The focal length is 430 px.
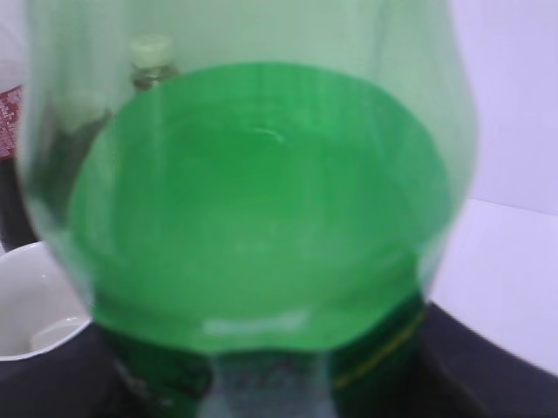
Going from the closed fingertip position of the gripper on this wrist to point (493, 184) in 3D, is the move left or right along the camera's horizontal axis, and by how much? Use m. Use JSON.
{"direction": "right", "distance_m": 0.198}

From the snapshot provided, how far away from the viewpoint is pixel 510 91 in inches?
13.60

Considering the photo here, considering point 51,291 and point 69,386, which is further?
point 51,291

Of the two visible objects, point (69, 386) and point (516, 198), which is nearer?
point (69, 386)

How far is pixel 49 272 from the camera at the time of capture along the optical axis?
23.3 cm

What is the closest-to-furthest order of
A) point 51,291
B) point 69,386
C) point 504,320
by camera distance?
1. point 69,386
2. point 51,291
3. point 504,320

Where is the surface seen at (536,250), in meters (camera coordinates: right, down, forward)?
(0.216, 0.048, 0.364)

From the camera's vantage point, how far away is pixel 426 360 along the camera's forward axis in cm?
6.8

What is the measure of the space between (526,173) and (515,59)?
4.18 inches

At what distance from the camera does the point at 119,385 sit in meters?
0.062

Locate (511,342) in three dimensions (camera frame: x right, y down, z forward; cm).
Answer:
(15.8, 10.3, 29.7)

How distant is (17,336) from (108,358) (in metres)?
0.190

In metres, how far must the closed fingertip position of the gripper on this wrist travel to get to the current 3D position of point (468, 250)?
0.289

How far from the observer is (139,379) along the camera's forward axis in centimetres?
6.7

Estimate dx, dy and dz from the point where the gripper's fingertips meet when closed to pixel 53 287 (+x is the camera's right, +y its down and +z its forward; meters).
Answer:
(-0.123, 0.027, 0.115)

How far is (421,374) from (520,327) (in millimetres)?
291

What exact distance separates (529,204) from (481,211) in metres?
0.044

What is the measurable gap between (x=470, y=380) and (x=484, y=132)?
1.161 feet

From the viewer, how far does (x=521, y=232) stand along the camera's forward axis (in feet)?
1.246

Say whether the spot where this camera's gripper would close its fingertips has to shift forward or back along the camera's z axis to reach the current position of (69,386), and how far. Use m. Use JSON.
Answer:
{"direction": "back", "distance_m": 0.059}

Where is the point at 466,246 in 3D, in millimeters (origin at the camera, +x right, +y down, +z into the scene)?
(157, 46, 365)

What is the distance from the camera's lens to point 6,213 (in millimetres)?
308

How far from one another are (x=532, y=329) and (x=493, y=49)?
210mm

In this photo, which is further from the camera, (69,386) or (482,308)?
(482,308)

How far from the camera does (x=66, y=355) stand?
72mm

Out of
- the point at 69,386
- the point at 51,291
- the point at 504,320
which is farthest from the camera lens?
the point at 504,320

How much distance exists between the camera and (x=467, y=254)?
1.174ft
